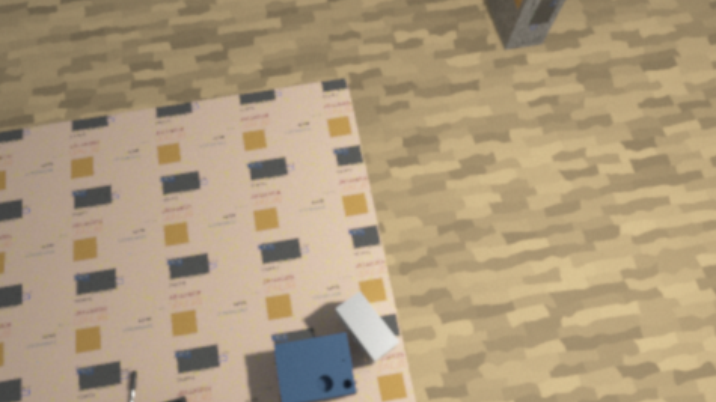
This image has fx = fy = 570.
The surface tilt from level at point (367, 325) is 0 deg.
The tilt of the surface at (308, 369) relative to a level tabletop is 0 deg.
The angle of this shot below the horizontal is 67 deg.
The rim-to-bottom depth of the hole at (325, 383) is 19 mm.
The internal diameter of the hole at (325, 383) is 32 mm.
